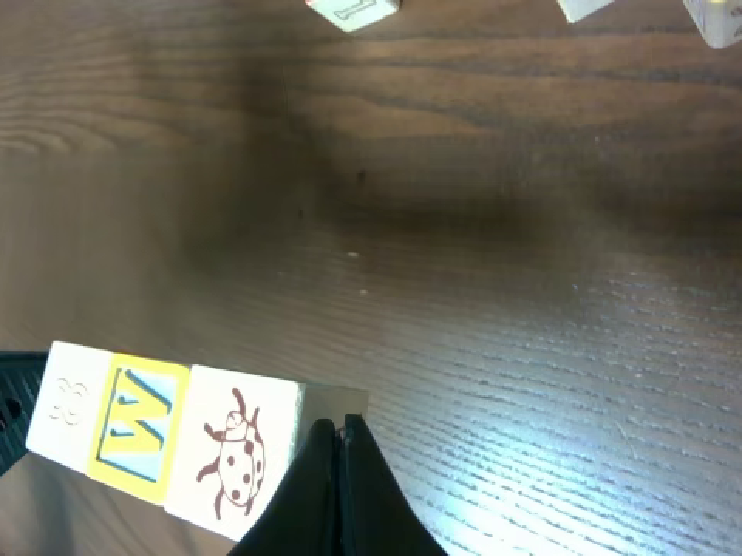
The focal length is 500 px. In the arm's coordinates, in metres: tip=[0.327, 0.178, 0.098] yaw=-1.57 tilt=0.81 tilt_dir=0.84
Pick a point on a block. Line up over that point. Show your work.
Block: at (724, 28)
Spot straight below the gripper: (512, 393)
Error right in the image: about 0.064 m
Error up in the image: about 0.107 m
Image right, in the arm's axes = (cos(yaw), sin(yaw)) = (cos(-1.57), sin(-1.57)) = (0.001, -1.000)
Image up, in the arm's axes = (-sin(yaw), cos(yaw)) = (1.000, 0.001)
Move = error right * image right + error up * image up = 0.064 * (0.001, -1.000) + 0.107 * (1.000, 0.001) = (0.107, -0.064) m
Goal = tip + move = (0.327, 0.178) + (0.107, -0.064) = (0.434, 0.114) m
Length of the move = sqrt(0.107^2 + (-0.064)^2) = 0.125 m
Already lined up (within 0.02 m)? 0.125 >= 0.02, so no
